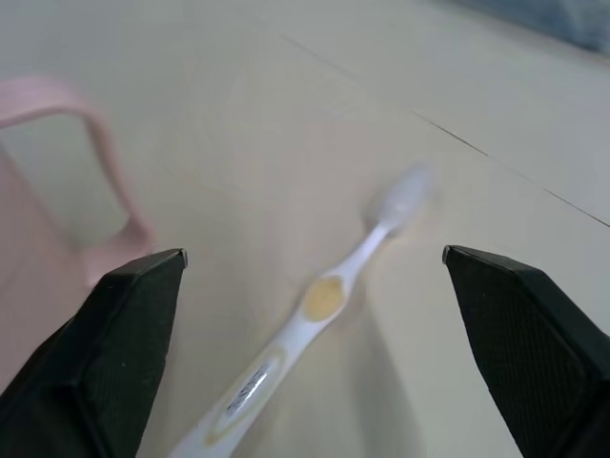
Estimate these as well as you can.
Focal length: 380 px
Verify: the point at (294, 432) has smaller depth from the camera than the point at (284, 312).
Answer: Yep.
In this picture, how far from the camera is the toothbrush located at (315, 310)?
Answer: 16.8 centimetres.
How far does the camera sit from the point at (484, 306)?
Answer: 8.3 centimetres.
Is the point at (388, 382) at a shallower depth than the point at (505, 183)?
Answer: Yep.
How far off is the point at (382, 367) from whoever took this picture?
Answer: 15.2 centimetres.
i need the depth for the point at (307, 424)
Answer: 14.0 centimetres.
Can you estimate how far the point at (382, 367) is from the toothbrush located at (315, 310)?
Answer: 3.7 centimetres.
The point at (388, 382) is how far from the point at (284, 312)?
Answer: 5.2 centimetres.
